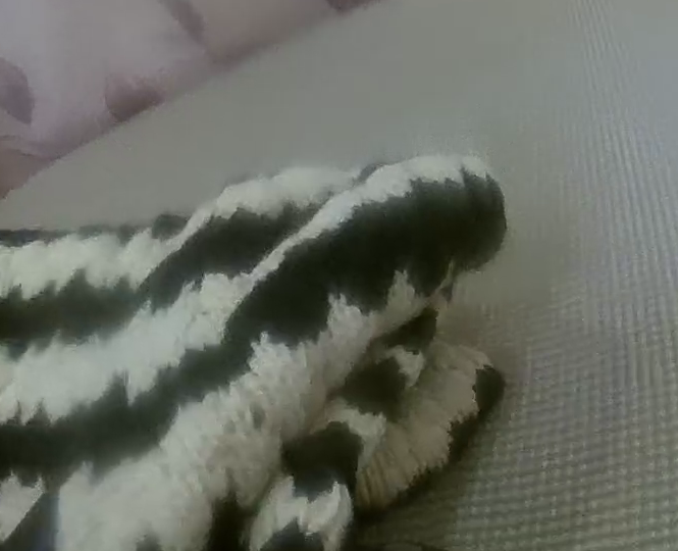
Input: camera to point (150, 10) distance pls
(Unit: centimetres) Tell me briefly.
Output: The depth is 63.7 centimetres.
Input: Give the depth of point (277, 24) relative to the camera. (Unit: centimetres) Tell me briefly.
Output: 61.9 centimetres.
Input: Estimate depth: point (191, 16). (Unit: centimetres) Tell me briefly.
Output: That's 62.6 centimetres.
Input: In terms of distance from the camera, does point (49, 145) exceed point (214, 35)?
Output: Yes.
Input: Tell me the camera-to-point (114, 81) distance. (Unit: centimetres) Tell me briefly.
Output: Approximately 70.2 centimetres.
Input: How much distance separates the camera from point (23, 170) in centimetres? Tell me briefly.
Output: Around 79.8 centimetres.
